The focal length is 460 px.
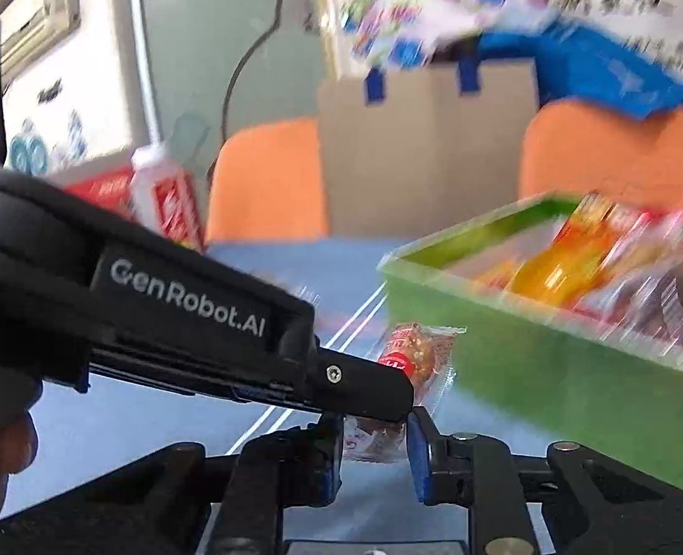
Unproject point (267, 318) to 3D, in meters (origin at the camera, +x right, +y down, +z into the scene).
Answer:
(-0.013, 0.007, 0.080)

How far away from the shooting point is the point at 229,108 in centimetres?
127.3

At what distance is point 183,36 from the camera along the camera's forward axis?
48.72 inches

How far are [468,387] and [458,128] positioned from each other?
62.7 centimetres

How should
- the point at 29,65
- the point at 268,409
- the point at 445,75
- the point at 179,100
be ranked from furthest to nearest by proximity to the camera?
the point at 29,65 → the point at 179,100 → the point at 445,75 → the point at 268,409

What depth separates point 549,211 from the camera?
37.4 cm

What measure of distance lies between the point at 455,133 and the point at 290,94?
1.875 feet

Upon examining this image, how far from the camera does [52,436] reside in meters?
0.265

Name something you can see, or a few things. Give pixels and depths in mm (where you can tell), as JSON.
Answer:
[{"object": "green box", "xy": [592, 390], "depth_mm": 176}, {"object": "small clear-wrapped brown snack", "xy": [371, 440]}]

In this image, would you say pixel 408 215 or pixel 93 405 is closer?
pixel 93 405

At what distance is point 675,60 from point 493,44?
16.93 inches

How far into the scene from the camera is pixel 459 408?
0.786 ft

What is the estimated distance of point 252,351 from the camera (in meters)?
0.079

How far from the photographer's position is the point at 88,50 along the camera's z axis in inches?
56.13

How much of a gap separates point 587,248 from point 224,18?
1253mm

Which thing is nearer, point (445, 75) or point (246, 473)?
point (246, 473)

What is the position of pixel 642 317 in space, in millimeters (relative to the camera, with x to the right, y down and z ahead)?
(130, 16, 171)

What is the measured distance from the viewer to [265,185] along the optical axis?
1.003 metres
